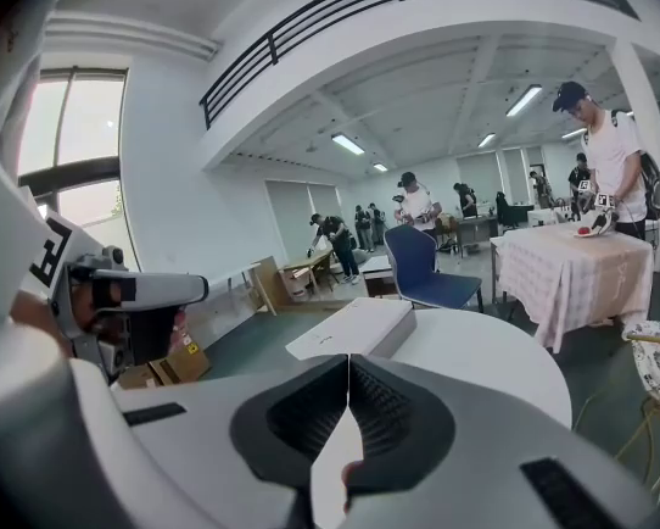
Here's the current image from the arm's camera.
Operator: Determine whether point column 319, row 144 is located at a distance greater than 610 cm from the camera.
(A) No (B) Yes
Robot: A
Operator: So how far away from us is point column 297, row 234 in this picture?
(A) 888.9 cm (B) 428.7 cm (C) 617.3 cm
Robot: B
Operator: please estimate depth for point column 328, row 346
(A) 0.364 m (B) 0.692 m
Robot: A
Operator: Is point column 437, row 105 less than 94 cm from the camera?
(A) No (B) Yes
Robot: A
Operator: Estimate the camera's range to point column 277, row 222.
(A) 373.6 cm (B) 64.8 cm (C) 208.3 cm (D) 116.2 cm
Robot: A
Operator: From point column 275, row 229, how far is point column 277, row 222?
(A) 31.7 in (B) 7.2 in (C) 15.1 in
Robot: B
